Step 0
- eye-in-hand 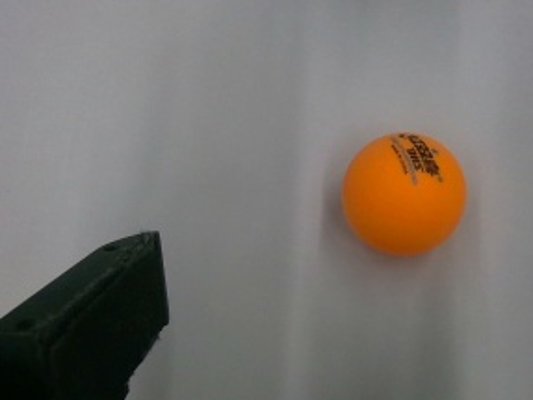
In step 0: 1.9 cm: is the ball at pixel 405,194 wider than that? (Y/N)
Y
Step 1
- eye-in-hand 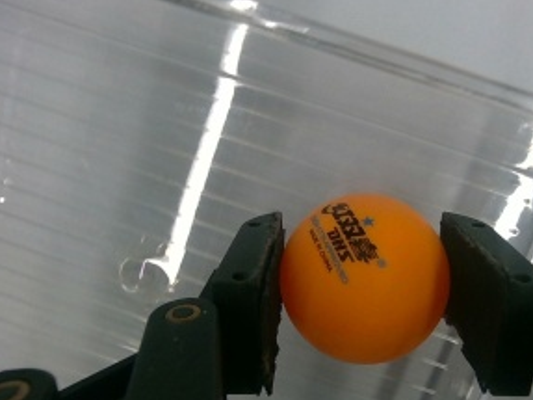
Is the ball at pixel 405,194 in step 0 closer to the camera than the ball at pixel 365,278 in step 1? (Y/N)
N
